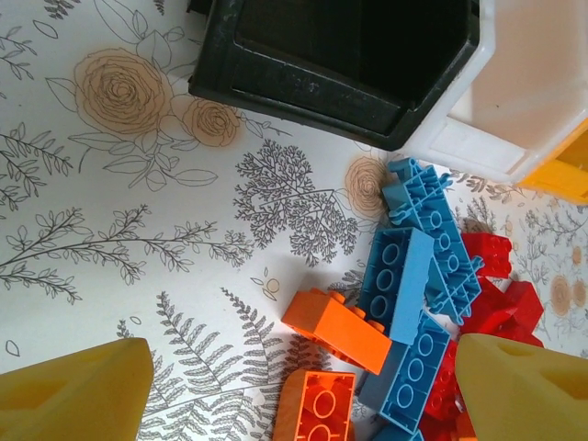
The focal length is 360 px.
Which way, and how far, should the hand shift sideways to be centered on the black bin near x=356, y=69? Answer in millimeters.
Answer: Right 35 millimeters
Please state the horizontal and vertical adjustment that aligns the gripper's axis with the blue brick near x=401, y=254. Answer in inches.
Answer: Right 2.3 inches; down 1.4 inches
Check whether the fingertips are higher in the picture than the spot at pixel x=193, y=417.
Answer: Yes
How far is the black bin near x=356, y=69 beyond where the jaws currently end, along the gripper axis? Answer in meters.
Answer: 0.175 meters
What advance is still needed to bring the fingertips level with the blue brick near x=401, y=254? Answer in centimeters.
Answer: 10.9 centimeters
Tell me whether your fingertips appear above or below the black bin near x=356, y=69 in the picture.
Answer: Below
